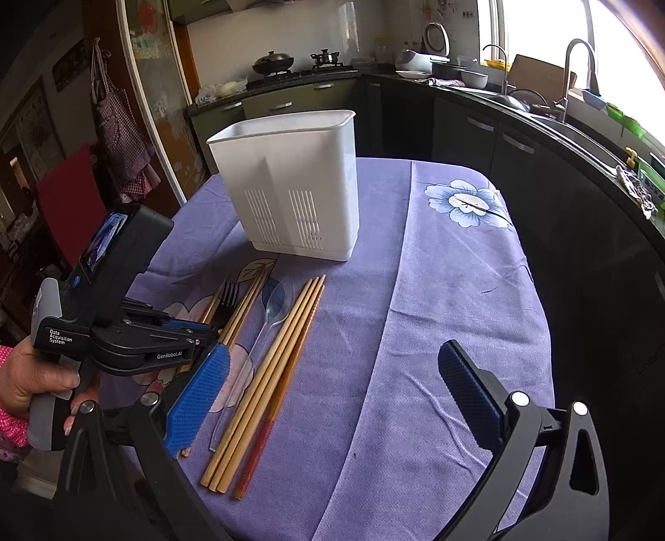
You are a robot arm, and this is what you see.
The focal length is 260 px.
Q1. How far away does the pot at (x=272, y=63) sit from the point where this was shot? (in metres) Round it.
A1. 1.36 meters

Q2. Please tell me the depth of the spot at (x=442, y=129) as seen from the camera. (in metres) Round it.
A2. 0.90 meters

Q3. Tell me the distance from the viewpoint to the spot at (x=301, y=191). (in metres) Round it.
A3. 0.23 meters

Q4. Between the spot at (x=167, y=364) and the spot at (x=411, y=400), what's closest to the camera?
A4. the spot at (x=167, y=364)

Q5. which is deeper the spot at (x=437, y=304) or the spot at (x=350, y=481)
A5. the spot at (x=437, y=304)

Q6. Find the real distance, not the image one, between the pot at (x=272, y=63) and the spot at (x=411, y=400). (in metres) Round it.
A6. 2.09 meters

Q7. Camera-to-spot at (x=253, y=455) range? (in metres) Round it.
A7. 0.17 meters

